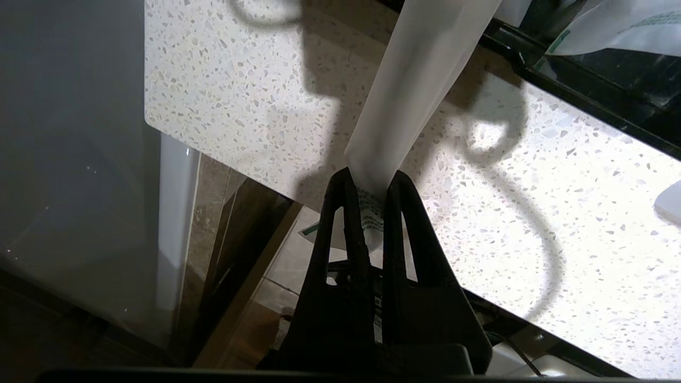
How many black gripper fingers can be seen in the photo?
Two
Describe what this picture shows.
A black two-fingered gripper is at a long, pale, translucent plastic item over a speckled white countertop, with a black tray-like object at the upper right.
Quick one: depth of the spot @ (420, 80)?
Around 0.107 m
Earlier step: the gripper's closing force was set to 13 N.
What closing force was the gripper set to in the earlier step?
13 N
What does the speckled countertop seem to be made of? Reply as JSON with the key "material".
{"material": "stone or engineered stone"}
